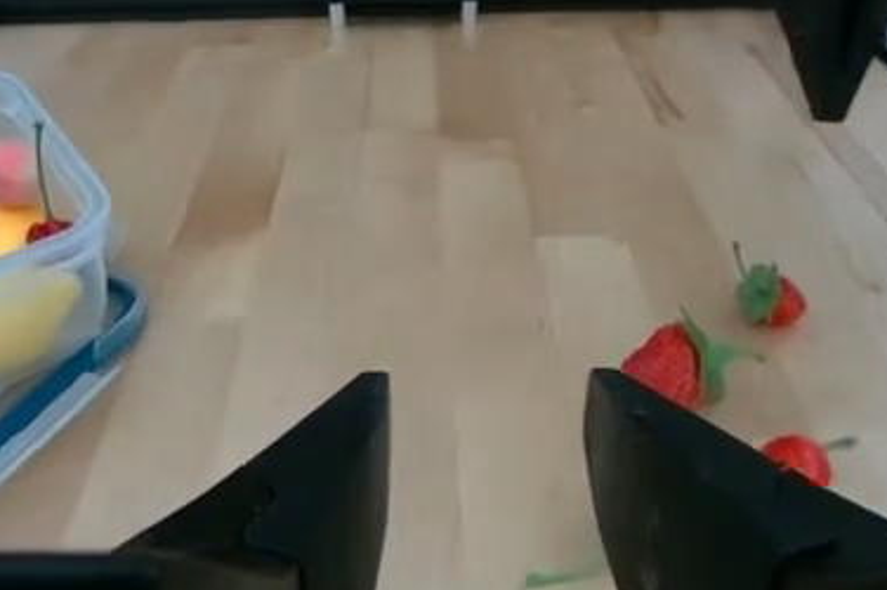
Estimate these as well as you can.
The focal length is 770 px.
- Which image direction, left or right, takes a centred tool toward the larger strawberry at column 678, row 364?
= right
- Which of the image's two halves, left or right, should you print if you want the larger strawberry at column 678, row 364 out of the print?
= left
